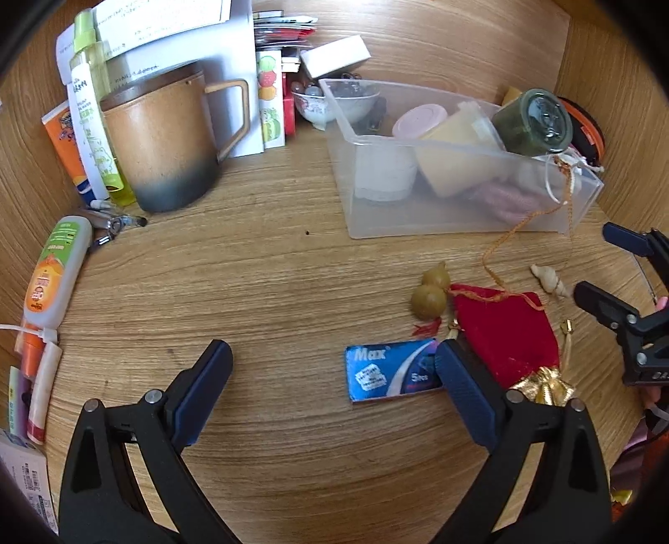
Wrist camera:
In this photo, of the blue blade packet at (391, 370) and the spot at pixel (186, 378), the one closer to the camera is the spot at pixel (186, 378).
Of the two, the spot at pixel (181, 288) and the spot at pixel (431, 134), the farther is the spot at pixel (431, 134).
Between the spot at pixel (522, 315) and the spot at pixel (300, 214), the more distant from the lens is the spot at pixel (300, 214).
Along the camera's viewing axis, the lidded mug at (163, 147) is 14cm out.
From where the picture was taken, the little gourd charm at (431, 293) is about 13cm away.
The camera depth at the spot at pixel (268, 376) is 11cm.
